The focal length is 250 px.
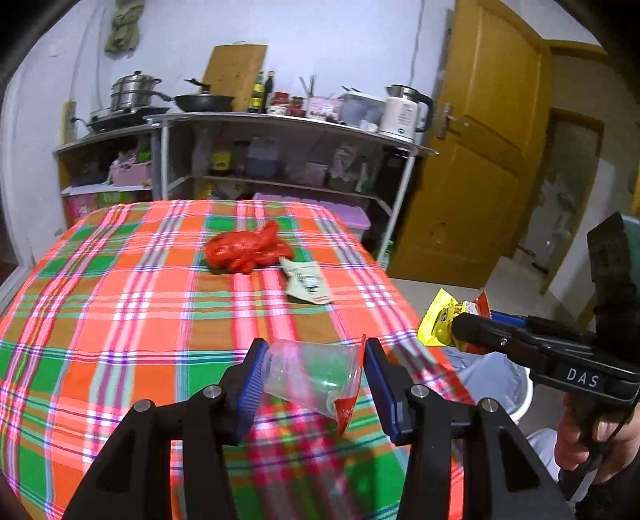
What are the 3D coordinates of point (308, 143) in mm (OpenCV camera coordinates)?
(-46, -732, 1182)

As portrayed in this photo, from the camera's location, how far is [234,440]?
0.06m

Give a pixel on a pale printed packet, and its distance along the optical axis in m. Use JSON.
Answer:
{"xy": [308, 282], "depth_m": 0.308}

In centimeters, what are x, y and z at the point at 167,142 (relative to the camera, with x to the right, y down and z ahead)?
(-60.1, -54.9, 73.6)

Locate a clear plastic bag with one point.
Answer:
(312,376)

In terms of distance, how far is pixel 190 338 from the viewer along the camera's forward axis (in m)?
0.21

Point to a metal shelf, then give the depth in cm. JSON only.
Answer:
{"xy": [280, 118], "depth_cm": 73.3}

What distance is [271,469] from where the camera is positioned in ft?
0.43

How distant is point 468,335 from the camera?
133 mm

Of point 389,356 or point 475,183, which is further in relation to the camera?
point 475,183

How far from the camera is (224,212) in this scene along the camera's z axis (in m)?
0.44

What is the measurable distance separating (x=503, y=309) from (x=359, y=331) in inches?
64.16

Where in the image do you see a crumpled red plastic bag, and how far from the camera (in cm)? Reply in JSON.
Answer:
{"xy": [246, 248], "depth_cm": 28.9}

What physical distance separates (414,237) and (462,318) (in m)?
1.16

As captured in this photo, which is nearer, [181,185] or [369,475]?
[369,475]

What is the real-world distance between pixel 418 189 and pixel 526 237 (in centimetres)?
236.1

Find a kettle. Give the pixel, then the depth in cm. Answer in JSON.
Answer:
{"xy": [404, 112], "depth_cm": 73.5}

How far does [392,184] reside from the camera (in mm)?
1175

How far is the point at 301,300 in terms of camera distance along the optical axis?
11.09 inches

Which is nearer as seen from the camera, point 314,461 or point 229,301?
point 314,461

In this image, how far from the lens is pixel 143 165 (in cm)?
74.1

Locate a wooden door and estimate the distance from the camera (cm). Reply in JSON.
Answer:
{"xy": [480, 160], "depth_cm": 94.3}

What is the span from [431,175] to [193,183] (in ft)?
4.02
